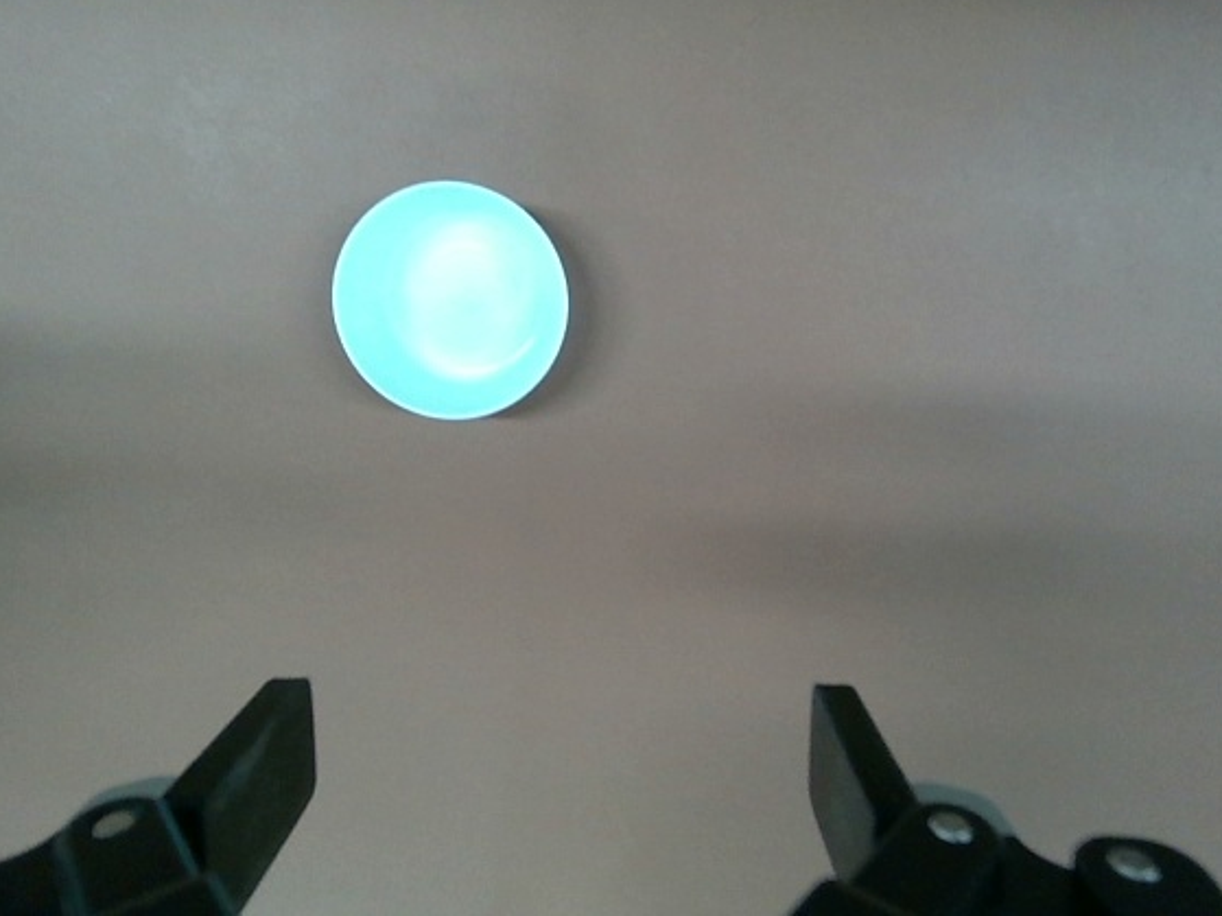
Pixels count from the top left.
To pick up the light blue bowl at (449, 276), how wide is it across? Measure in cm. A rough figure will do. 12 cm
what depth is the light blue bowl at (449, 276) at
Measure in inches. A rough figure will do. 18 in
